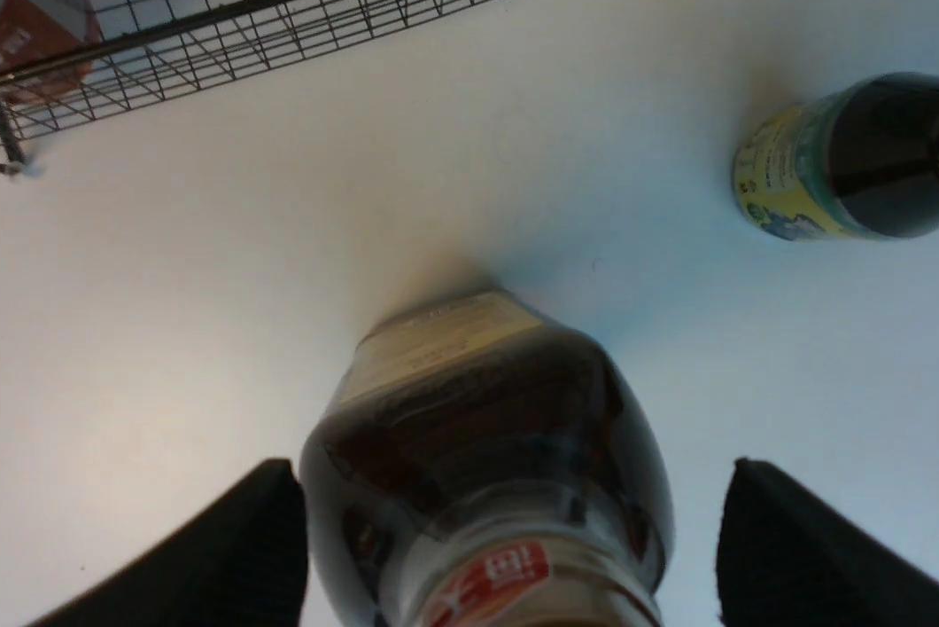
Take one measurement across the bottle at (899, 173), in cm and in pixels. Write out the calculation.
Real size ≈ 5.1 cm
Opposite edges: (896, 73), (902, 237)
Size in the image = √((902 − 896)² + (237 − 73)²) = 164 px
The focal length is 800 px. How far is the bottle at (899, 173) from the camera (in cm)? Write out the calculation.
Distance = focal length × real size / size in the image = 800 × 5.1 / 164 = 24.9 cm
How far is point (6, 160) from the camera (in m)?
0.318
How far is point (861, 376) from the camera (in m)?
0.370
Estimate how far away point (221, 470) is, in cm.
33.9
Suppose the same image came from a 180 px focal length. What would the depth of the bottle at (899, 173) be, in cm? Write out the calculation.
Distance = focal length × real size / size in the image = 180 × 5.1 / 164 = 5.6 cm
